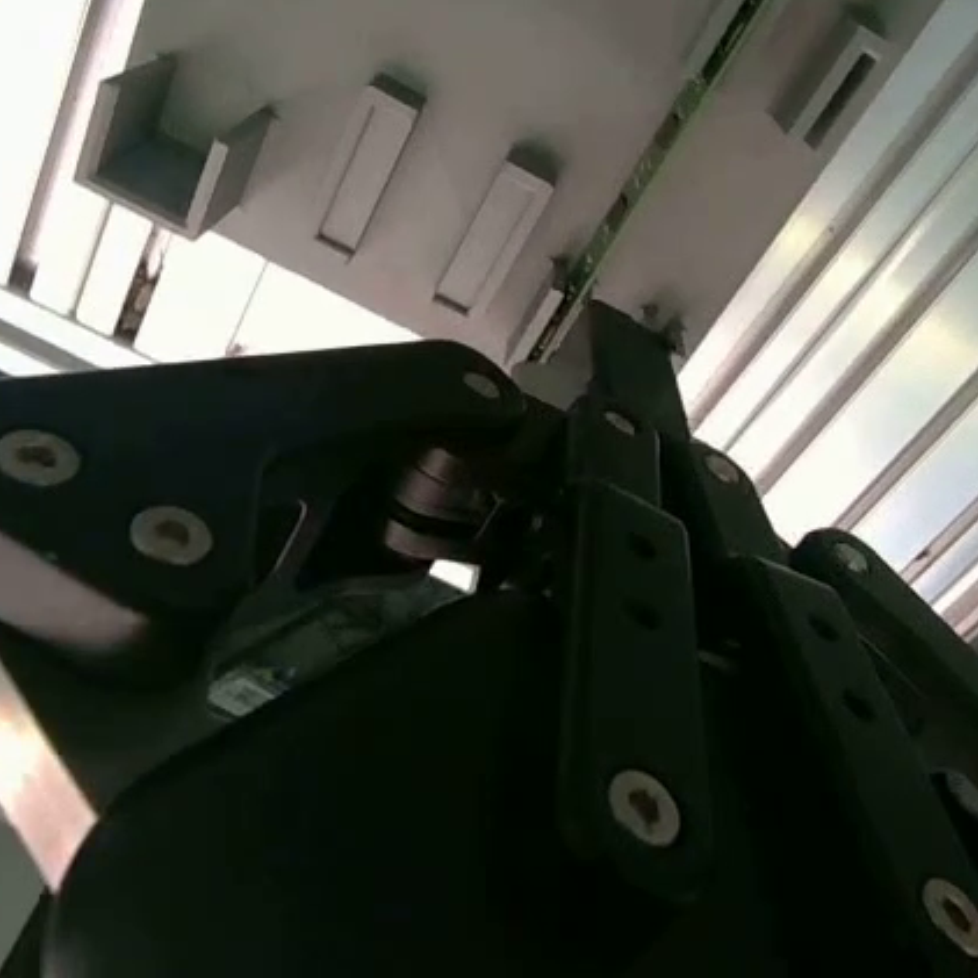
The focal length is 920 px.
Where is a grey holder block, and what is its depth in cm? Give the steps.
Location: (170, 182)
Edges: (95, 104), (248, 184)
Apparent span = √((248 − 95)² + (184 − 104)²) = 173 px
Physical span ≈ 4.8 cm
Depth = focal length × physical span / apparent span = 920 × 4.8 / 173 = 25.5 cm
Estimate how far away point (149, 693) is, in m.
0.073
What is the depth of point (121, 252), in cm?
32.4
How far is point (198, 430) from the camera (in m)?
0.086
